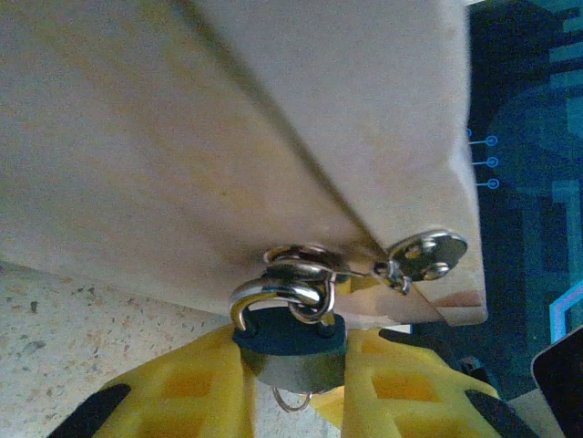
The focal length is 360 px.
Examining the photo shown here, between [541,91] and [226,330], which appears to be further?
[541,91]

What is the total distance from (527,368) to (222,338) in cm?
64.2

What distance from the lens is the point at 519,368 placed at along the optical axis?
1.822 ft

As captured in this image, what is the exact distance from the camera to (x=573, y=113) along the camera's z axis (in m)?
0.545

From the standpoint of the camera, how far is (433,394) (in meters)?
0.060

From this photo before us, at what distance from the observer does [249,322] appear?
7.8 centimetres

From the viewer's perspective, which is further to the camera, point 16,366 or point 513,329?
point 513,329

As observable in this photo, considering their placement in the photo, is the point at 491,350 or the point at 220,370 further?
the point at 491,350

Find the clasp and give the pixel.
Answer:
(305, 260)

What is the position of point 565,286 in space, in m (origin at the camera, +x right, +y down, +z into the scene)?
(0.418, 0.103, 0.535)

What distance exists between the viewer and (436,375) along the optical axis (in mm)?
65

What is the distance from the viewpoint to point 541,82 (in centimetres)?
56.9

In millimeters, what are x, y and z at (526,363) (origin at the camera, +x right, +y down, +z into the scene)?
(370, 228, 551)

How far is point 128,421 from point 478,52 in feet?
2.428

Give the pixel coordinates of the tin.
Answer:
[274, 137]

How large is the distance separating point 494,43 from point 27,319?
73.9cm

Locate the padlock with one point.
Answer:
[291, 342]

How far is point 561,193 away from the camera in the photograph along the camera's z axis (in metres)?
0.546

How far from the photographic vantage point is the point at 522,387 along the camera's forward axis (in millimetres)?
552

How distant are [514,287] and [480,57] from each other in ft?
1.309
